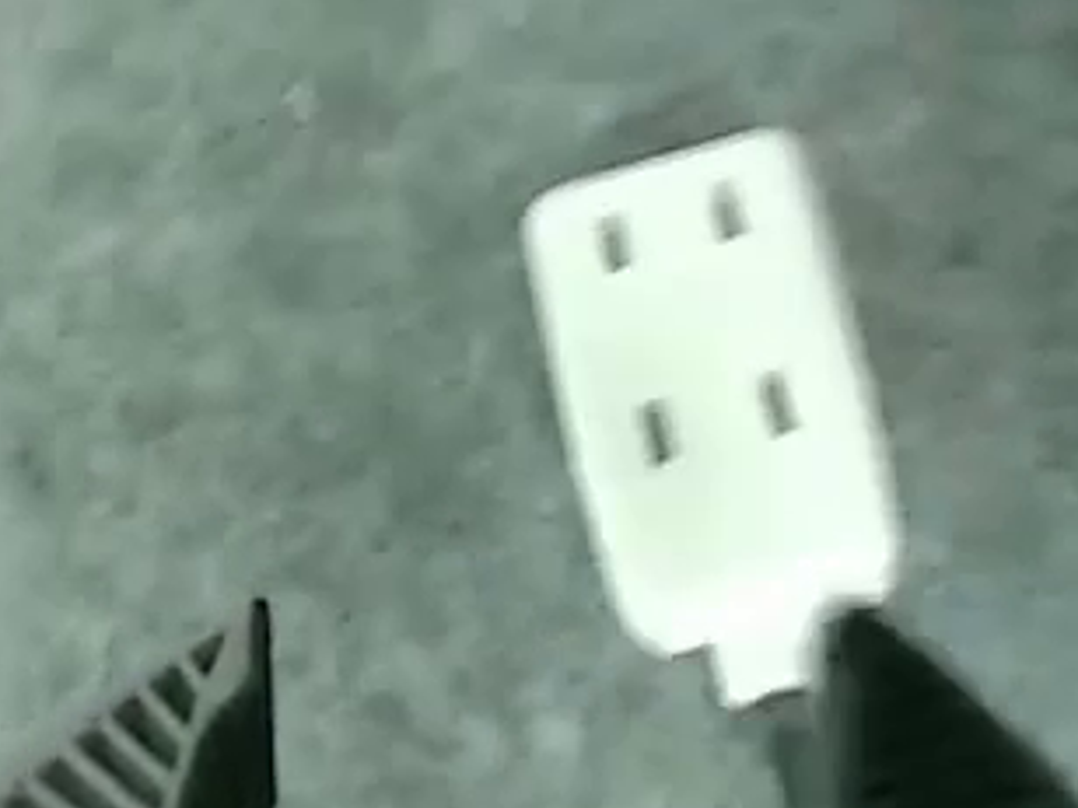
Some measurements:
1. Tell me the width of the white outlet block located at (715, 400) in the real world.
~3.0 cm
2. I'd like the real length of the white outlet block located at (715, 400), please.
~5.5 cm
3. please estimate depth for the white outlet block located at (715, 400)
~15.9 cm
